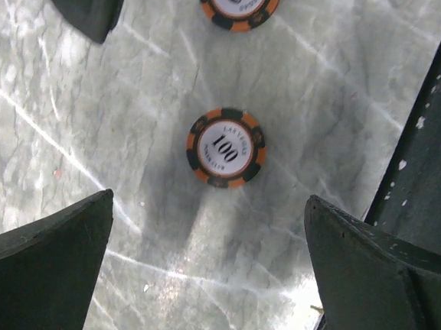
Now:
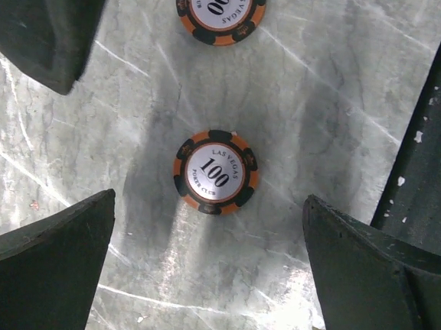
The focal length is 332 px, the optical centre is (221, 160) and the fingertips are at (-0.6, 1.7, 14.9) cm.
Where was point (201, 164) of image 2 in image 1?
[213, 139]
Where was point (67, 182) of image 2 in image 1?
[88, 152]
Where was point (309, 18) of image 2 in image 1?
[320, 9]
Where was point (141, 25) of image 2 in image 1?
[166, 11]
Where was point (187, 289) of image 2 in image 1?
[192, 260]
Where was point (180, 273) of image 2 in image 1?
[186, 244]
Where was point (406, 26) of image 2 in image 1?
[412, 18]
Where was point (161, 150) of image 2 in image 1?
[177, 125]
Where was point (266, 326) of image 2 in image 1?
[266, 301]
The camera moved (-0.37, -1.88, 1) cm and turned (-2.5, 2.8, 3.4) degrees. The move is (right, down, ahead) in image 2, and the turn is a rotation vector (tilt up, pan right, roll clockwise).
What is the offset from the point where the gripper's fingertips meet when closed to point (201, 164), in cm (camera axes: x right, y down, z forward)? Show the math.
In image 1: (213, 139)
Lens distortion: small
Corrected for the turn = (213, 139) rotated by (2.5, -2.8, -3.4) degrees = (195, 125)
Disparity in y = 125 - 164 = -39 px
Pixels from centre = 125 - 160 = -35 px
Depth = (focal length * move down - pixels from centre * move ahead) / disparity = (332 * (-1.88) - (-35) * 1) / (-39) = (-624.16 - (-35)) / (-39) = -589.16 / (-39) = 15.1 cm
Right of the camera = (x - centre x) * depth / focal length = (201 - 221) * 15.1 / 332 = -0.9 cm
Down from the camera = (y - centre y) * depth / focal length = (164 - 160) * 15.1 / 332 = 0.2 cm
Offset = (right, down, depth) - fingertips = (-0.9, 0.2, 15.1) - (-0.6, 1.7, 14.9) = (-0.3, -1.5, 0.2) cm
Would the fingertips close on that exact spot? maybe
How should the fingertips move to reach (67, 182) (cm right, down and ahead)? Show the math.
In image 1: (88, 152)
Lens distortion: small
Corrected for the turn = (88, 152) rotated by (2.5, -2.8, -3.4) degrees = (68, 146)
Disparity in y = 146 - 182 = -36 px
Pixels from centre = 146 - 160 = -14 px
Depth = (focal length * move down - pixels from centre * move ahead) / disparity = (332 * (-1.88) - (-14) * 1) / (-36) = (-624.16 - (-14)) / (-36) = -610.16 / (-36) = 16.9 cm
Right of the camera = (x - centre x) * depth / focal length = (67 - 221) * 16.9 / 332 = -7.8 cm
Down from the camera = (y - centre y) * depth / focal length = (182 - 160) * 16.9 / 332 = 1.1 cm
Offset = (right, down, depth) - fingertips = (-7.8, 1.1, 16.9) - (-0.6, 1.7, 14.9) = (-7.2, -0.6, 2.0) cm
Would the fingertips close on that exact spot? no
